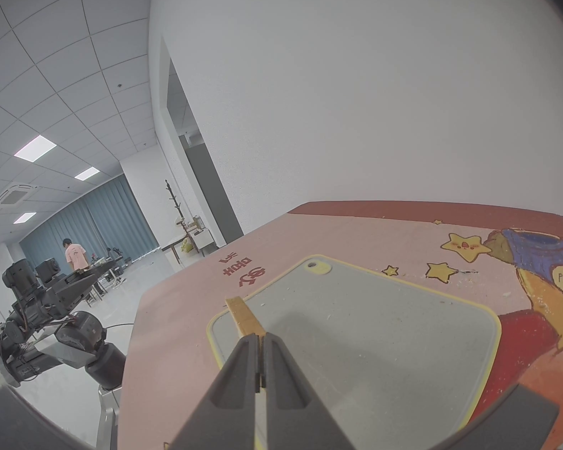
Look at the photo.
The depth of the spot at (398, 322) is 0.137 m.
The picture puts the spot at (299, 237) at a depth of 0.397 m.
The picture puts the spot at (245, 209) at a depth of 1.187 m.
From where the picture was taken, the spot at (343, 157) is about 0.473 m away.
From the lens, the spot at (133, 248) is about 4.406 m away.
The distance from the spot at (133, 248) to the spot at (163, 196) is 1.877 m.
